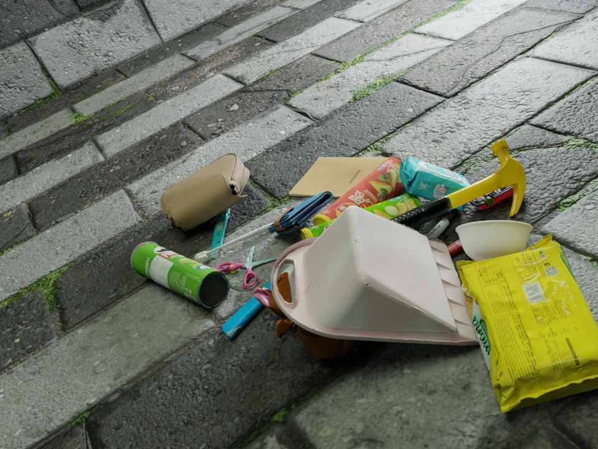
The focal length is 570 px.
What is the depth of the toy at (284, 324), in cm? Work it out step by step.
Edge pixels: (263, 288), (332, 359)
Actual size across the line of sight: about 15.5 cm
Apparent size = sqrt((332 - 263)^2 + (359 - 288)^2) = 99 px
Depth = focal length * actual size / apparent size = 570 * 15.5 / 99 = 89.2 cm
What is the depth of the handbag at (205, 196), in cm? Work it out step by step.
Edge pixels: (167, 216), (248, 169)
Actual size across the line of sight: about 20.9 cm
Apparent size = sqrt((248 - 167)^2 + (216 - 169)^2) = 94 px
Depth = focal length * actual size / apparent size = 570 * 20.9 / 94 = 126.7 cm
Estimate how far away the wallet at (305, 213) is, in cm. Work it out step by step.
Edge pixels: (270, 231), (332, 194)
Actual size across the line of sight: about 14.3 cm
Apparent size = sqrt((332 - 270)^2 + (231 - 194)^2) = 72 px
Depth = focal length * actual size / apparent size = 570 * 14.3 / 72 = 113.2 cm
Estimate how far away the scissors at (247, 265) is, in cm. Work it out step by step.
Edge pixels: (272, 257), (245, 289)
Actual size across the line of sight: about 8.0 cm
Apparent size = sqrt((272 - 245)^2 + (289 - 257)^2) = 42 px
Depth = focal length * actual size / apparent size = 570 * 8.0 / 42 = 108.6 cm
